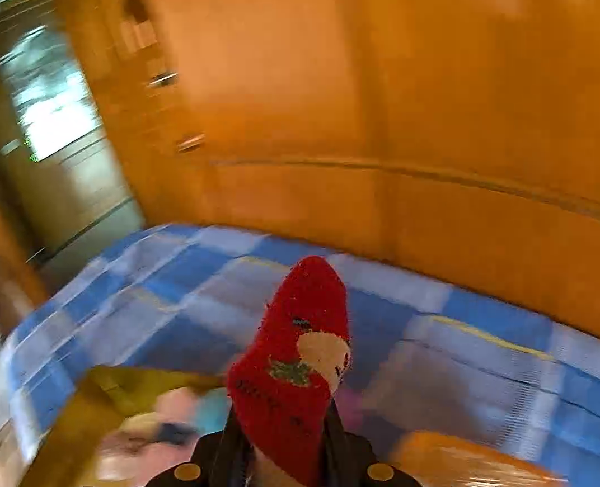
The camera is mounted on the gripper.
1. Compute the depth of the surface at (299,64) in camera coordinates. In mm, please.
Approximately 421 mm.
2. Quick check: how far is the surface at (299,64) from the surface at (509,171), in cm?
Approximately 29.0 cm.
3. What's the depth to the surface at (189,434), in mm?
Approximately 288 mm.
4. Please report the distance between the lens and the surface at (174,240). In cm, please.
Approximately 75.5 cm.
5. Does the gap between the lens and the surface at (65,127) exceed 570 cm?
No.
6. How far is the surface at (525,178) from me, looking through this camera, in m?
Approximately 0.316 m.
